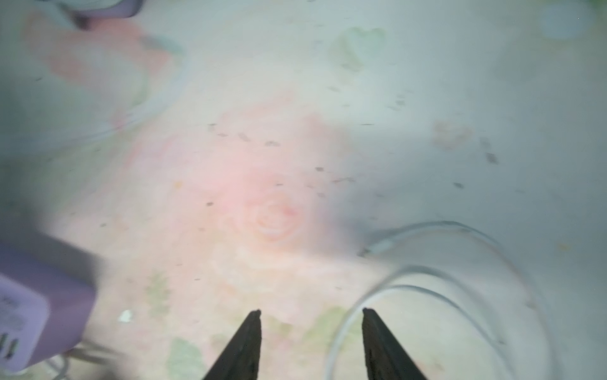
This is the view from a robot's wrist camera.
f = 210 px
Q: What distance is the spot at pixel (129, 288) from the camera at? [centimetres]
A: 17.7 centimetres
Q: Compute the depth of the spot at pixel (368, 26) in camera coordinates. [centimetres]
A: 19.1 centimetres
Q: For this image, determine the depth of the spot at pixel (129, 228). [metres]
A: 0.184 metres
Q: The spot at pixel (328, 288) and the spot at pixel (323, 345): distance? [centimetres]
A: 3.7 centimetres
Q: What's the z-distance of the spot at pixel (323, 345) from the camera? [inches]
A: 6.3 inches
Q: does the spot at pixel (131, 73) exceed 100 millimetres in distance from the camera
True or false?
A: true
